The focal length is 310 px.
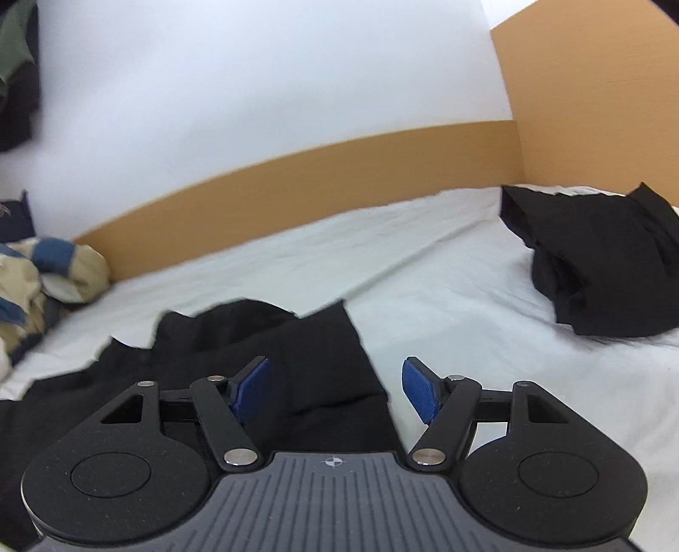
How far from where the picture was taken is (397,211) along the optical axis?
724mm

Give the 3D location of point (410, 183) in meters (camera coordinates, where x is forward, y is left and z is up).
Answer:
(0.795, -0.186, 0.242)

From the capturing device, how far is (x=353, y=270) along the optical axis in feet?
1.48

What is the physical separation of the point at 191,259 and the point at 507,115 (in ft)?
3.38

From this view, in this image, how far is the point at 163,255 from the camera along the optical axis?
83.6 cm

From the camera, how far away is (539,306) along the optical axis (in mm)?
246

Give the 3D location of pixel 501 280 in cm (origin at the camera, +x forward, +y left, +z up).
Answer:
(31.3, -17.6, -0.3)

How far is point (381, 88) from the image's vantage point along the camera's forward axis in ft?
2.48

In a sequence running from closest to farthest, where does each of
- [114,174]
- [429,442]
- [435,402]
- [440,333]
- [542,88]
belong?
[429,442] < [435,402] < [440,333] < [542,88] < [114,174]

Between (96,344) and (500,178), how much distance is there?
102.2 cm

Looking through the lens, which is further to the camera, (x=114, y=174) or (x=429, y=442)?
(x=114, y=174)

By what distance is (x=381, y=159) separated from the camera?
2.542ft

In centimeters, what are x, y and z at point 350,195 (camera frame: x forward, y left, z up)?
(80.3, -2.8, 20.9)

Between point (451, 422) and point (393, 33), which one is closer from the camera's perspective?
point (451, 422)

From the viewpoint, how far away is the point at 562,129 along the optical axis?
59.8cm

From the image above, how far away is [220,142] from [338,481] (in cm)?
92.1

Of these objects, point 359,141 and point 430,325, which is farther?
point 359,141

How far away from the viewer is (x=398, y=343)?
0.26 metres

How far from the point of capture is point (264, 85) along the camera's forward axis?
2.457 feet

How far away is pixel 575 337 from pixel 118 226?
108.3 centimetres

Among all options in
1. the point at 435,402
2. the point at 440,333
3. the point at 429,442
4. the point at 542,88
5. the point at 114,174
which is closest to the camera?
the point at 429,442

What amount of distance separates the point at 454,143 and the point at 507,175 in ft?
0.61

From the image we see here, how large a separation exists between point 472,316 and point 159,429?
0.860 ft
